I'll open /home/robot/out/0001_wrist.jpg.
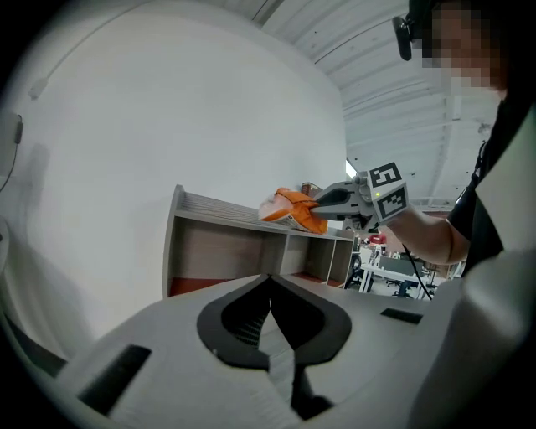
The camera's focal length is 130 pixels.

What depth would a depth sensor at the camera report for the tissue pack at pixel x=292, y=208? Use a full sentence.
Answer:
The distance between the camera and the tissue pack at pixel x=292, y=208 comes out to 0.253 m.
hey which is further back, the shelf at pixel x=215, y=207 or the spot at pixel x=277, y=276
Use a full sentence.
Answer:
Checking the shelf at pixel x=215, y=207 against the spot at pixel x=277, y=276, the farther from the camera turns out to be the shelf at pixel x=215, y=207.
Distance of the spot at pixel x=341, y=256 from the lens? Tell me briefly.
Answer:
The depth of the spot at pixel x=341, y=256 is 0.725 m.
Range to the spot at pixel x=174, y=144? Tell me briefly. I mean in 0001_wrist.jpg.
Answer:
The depth of the spot at pixel x=174, y=144 is 0.311 m.
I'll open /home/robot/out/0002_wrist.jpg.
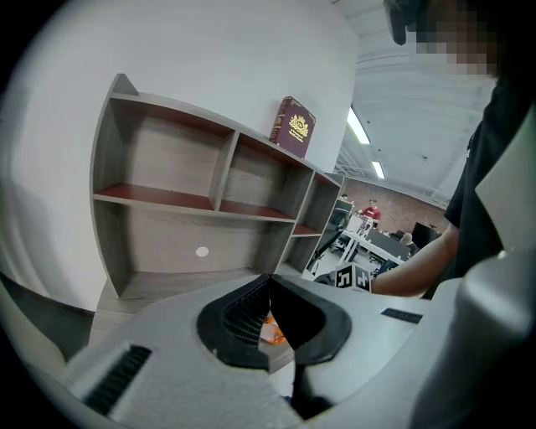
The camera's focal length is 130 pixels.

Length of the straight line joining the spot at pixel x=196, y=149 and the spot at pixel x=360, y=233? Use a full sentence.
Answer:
The Euclidean distance from the spot at pixel x=196, y=149 to the spot at pixel x=360, y=233 measures 2.918 m.
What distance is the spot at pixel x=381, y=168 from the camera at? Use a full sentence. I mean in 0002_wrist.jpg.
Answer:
The distance from the camera to the spot at pixel x=381, y=168 is 2.557 m.
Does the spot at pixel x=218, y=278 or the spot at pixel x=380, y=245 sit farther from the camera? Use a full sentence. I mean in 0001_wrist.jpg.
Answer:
Between the spot at pixel x=218, y=278 and the spot at pixel x=380, y=245, the more distant from the lens is the spot at pixel x=380, y=245.
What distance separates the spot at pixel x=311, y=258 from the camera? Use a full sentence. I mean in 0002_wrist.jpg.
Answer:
From the lens, the spot at pixel x=311, y=258 is about 1.114 m away.
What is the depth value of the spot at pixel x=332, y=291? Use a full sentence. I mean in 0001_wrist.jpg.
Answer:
Measured from the camera, the spot at pixel x=332, y=291 is 0.074 m away.
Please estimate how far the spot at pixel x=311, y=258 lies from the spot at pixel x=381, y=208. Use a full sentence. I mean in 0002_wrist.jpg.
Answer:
The direct distance between the spot at pixel x=311, y=258 and the spot at pixel x=381, y=208 works out to 3.950 m.
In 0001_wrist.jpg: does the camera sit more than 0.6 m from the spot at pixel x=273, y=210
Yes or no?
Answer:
no
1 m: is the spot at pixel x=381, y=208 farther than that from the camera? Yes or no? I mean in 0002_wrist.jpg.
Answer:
yes
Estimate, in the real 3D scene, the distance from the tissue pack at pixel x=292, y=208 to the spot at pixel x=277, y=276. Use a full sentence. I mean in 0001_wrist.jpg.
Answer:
The spot at pixel x=277, y=276 lies at a distance from the tissue pack at pixel x=292, y=208 of about 0.169 m.
